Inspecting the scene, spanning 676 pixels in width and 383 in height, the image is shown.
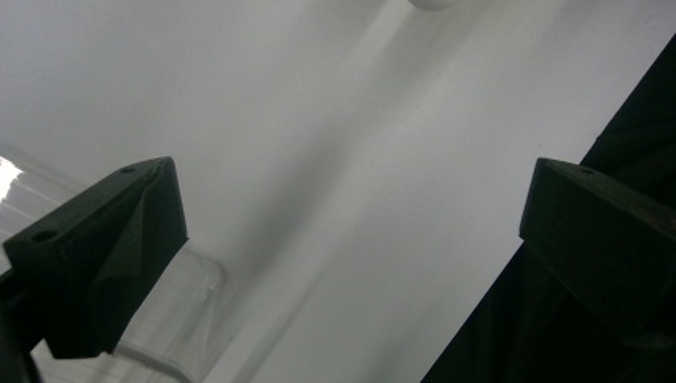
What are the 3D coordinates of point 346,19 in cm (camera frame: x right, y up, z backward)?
(0.5, 9.9, -19.9)

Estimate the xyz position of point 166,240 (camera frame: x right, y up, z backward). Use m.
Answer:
(-0.039, -0.011, -0.079)

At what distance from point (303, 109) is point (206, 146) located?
0.057 metres

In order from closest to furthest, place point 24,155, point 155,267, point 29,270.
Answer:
point 29,270
point 155,267
point 24,155

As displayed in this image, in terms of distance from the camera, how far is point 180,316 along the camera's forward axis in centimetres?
18.9

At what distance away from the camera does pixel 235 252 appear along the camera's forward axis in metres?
0.199

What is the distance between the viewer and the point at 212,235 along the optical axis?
0.635 feet

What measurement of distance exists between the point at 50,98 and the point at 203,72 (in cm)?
7.0

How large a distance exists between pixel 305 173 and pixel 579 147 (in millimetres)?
222

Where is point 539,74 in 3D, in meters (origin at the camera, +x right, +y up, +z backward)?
(0.147, 0.086, -0.251)

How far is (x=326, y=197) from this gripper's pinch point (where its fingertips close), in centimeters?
10.2

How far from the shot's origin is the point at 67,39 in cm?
16.0

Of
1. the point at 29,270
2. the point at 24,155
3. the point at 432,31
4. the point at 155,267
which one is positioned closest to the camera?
the point at 29,270

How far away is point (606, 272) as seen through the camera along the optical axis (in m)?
0.074

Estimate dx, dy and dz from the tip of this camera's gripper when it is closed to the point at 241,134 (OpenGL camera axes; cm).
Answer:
(-5.8, 2.7, -8.3)

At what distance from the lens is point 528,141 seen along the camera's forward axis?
0.255 meters

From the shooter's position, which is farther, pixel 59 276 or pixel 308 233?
pixel 308 233

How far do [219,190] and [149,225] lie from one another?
4.89 inches

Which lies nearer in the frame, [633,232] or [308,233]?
[633,232]

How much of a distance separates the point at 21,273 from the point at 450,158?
0.223 m

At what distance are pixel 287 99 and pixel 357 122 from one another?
0.143 feet

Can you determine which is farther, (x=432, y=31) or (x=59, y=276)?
(x=432, y=31)

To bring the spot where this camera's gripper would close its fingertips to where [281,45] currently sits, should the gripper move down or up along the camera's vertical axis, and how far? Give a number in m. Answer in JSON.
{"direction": "up", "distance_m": 0.076}

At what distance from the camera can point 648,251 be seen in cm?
6.5

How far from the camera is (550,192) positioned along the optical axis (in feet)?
0.285

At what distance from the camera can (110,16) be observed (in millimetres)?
164

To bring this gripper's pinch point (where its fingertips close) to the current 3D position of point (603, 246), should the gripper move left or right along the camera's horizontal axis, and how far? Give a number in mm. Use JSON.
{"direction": "right", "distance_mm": 52}
